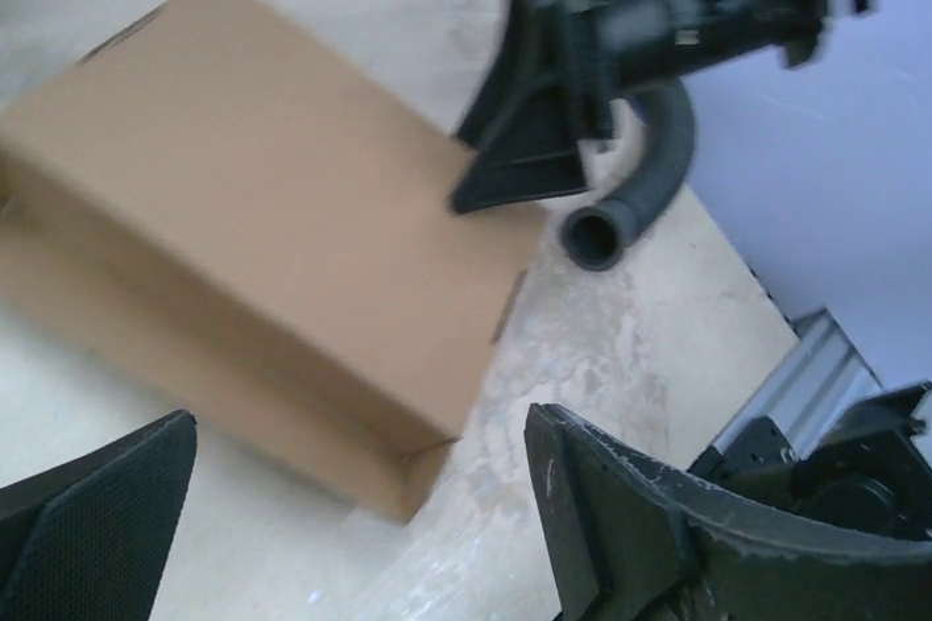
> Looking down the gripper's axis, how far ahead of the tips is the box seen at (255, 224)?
Still 14.5 cm.
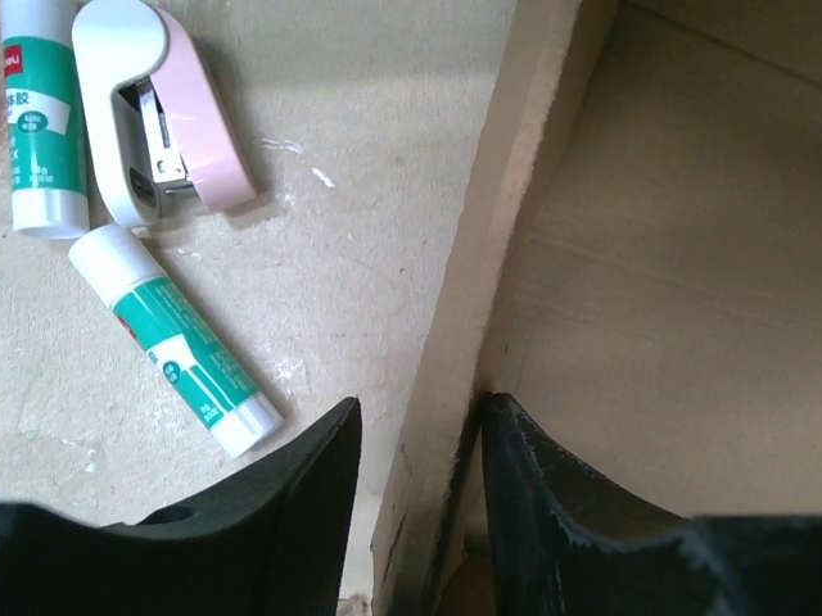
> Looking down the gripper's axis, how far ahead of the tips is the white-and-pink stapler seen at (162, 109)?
Still 8.0 cm.
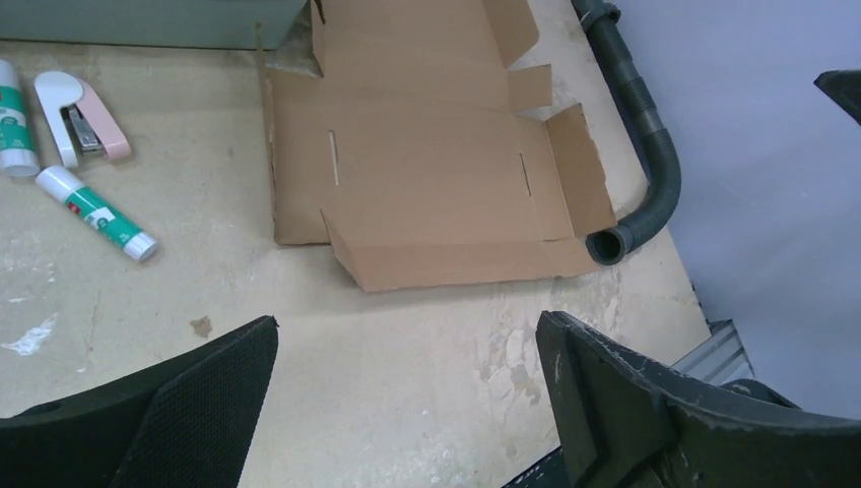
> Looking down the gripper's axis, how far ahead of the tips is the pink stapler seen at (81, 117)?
Still 20.0 cm.
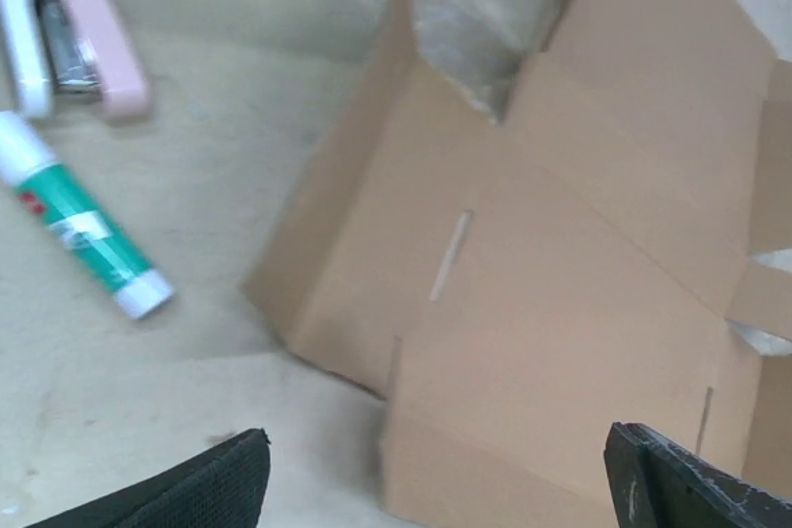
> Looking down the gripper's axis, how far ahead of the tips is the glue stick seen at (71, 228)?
Still 9.1 cm.
